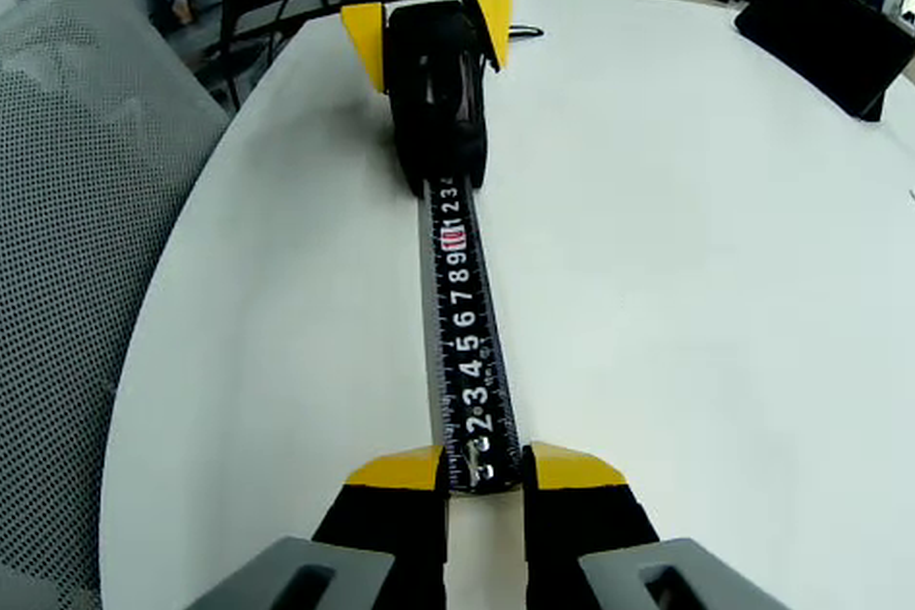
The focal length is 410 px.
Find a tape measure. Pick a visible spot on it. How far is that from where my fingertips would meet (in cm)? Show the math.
Where the fingertips would meet: at (486, 440), depth ~ 12.5 cm
Tape measure: at (469, 368), depth ~ 13.5 cm
Ahead = object depth - fingertip depth = 13.5 - 12.5 = 1.0 cm
Right of the fingertips ~ -0.6 cm
Down from the fingertips ~ -2.2 cm
Total distance = sqrt(ahead**2 + right**2 + down**2) = sqrt(1.0**2 + (-0.6)**2 + (-2.2)**2) = 2.5 cm
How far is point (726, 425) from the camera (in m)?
0.124
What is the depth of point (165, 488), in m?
0.111
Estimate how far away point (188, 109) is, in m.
0.251
